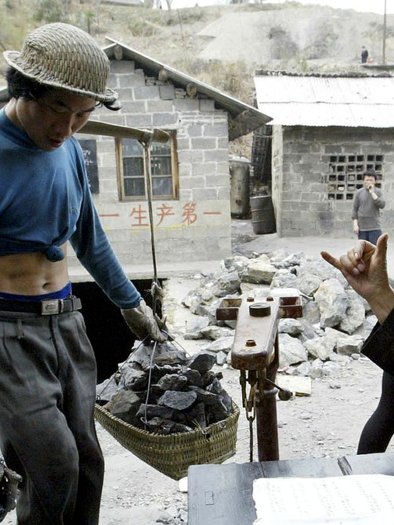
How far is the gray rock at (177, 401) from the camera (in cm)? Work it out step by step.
Endpoints: (158, 400), (195, 401)
Physical size ≈ 17.4 cm
Apparent size = √((195 - 158)² + (401 - 400)²) = 37 px
Focal length ≈ 540 px
Depth = focal length · physical size / apparent size = 540 · 17.4 / 37 = 253.9 cm
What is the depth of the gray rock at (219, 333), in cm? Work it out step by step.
Endpoints: (200, 333), (234, 333)
Physical size ≈ 38.2 cm
Apparent size = 234 - 200 = 34 px
Depth = focal length · physical size / apparent size = 540 · 38.2 / 34 = 606.7 cm
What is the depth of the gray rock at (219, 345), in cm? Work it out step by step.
Endpoints: (201, 349), (230, 349)
Physical size ≈ 31.2 cm
Apparent size = 230 - 201 = 29 px
Depth = focal length · physical size / apparent size = 540 · 31.2 / 29 = 581.0 cm
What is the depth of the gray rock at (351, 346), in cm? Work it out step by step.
Endpoints: (335, 344), (362, 344)
Physical size ≈ 28.3 cm
Apparent size = 362 - 335 = 27 px
Depth = focal length · physical size / apparent size = 540 · 28.3 / 27 = 566.0 cm
